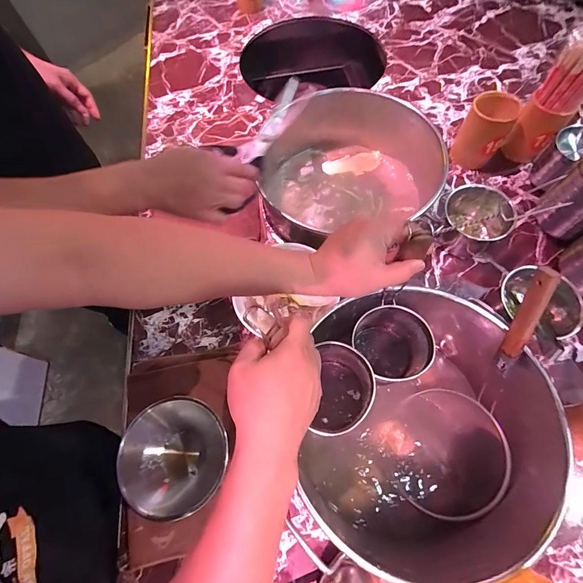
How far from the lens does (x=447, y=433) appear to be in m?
0.551

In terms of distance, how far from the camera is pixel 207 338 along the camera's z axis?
581mm

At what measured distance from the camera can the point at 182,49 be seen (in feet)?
3.048

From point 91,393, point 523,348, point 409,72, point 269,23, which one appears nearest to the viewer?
point 523,348

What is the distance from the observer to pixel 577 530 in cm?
44.5

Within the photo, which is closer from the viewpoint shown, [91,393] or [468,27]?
[468,27]

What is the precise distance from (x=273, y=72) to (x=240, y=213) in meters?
0.687

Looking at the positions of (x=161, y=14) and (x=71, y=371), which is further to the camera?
(x=71, y=371)

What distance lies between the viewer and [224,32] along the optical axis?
0.969m

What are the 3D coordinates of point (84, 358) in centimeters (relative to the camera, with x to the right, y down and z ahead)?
(-90.0, 29.1, 142.7)

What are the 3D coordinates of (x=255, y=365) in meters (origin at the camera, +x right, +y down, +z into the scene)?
(-0.032, 0.065, 0.289)

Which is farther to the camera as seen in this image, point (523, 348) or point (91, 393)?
point (91, 393)

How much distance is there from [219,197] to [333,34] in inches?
36.70

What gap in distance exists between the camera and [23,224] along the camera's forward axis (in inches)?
10.30

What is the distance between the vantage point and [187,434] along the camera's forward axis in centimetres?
52.0

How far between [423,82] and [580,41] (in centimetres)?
36.7

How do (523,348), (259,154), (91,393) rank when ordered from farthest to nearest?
(91,393) > (259,154) > (523,348)

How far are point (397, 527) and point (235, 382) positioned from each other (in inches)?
17.27

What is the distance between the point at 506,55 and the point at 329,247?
961 millimetres

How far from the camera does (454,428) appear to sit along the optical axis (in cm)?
55.1

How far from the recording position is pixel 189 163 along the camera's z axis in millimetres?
429

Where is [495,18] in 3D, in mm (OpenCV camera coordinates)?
(594, -794, 953)

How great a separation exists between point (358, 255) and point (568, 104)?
60.2 centimetres
